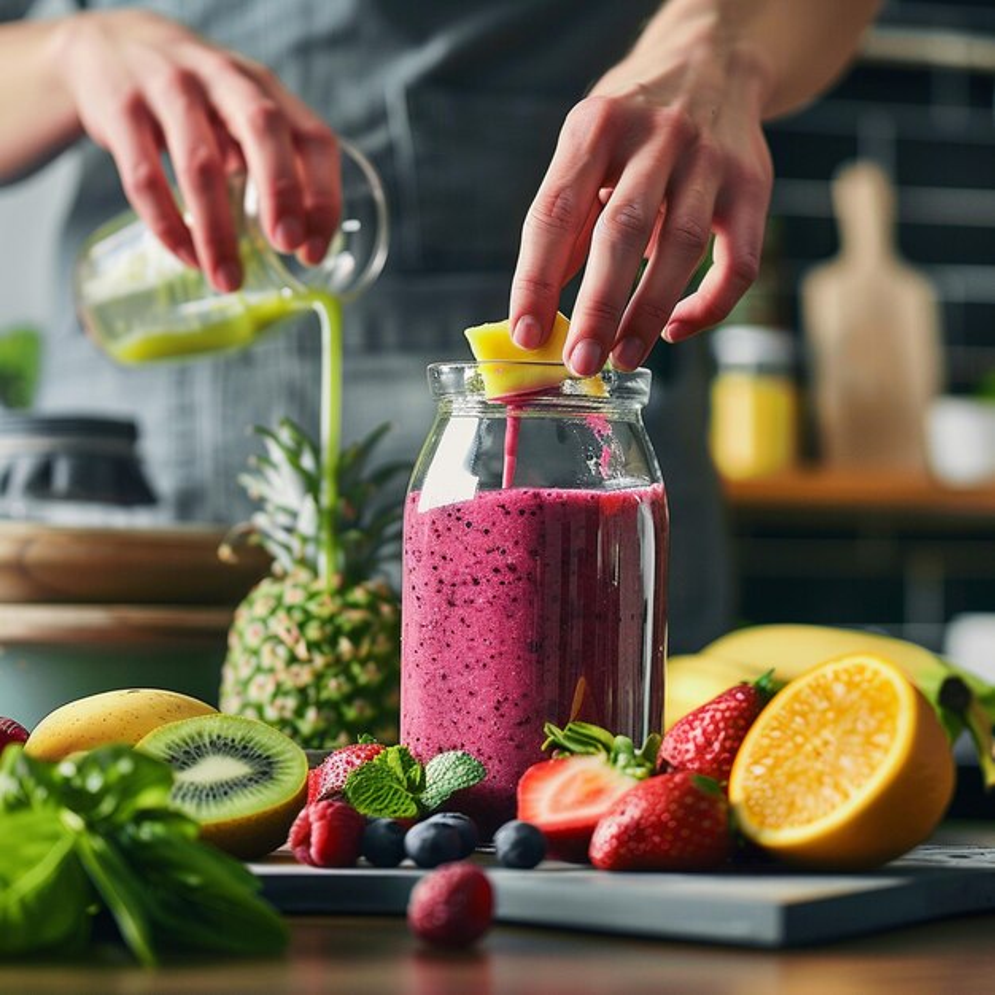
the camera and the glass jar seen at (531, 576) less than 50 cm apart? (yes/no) no
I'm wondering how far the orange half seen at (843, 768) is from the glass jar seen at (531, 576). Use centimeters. 13.1 cm
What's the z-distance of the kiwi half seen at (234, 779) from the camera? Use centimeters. 83.6 cm
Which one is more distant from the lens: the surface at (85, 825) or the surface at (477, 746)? the surface at (477, 746)
